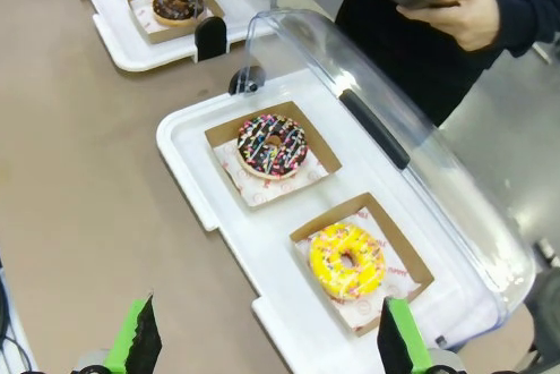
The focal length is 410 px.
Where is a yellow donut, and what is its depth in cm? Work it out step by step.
Position in the image: (338, 241)
Opposite edges: (331, 226), (363, 295)
Apparent size = √((363 − 331)² + (295 − 226)²) = 76 px
True size ≈ 8.9 cm
Distance from the camera = focal length × true size / apparent size = 410 × 8.9 / 76 = 48.0 cm
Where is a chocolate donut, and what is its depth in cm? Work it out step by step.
Position in the image: (270, 143)
Opposite edges: (238, 146), (307, 146)
Apparent size = 307 − 238 = 69 px
True size ≈ 9.0 cm
Distance from the camera = focal length × true size / apparent size = 410 × 9.0 / 69 = 53.5 cm
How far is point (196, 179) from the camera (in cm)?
51.9
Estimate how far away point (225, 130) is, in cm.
54.7
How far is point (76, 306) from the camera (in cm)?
43.0
